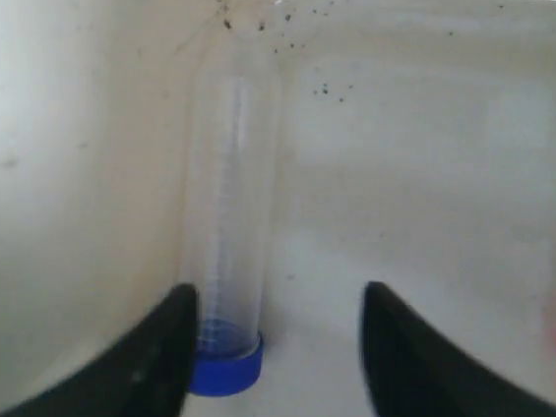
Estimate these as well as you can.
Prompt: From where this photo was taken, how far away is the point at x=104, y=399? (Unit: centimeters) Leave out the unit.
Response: 7.1

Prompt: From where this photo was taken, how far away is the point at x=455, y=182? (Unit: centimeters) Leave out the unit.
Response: 14.8

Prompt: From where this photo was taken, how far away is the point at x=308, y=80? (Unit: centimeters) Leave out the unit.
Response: 15.3

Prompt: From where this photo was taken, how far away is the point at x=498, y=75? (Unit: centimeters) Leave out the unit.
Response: 13.6

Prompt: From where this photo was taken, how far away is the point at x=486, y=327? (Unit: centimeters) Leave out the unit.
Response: 15.7

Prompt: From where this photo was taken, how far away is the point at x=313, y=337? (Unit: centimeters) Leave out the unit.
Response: 17.7

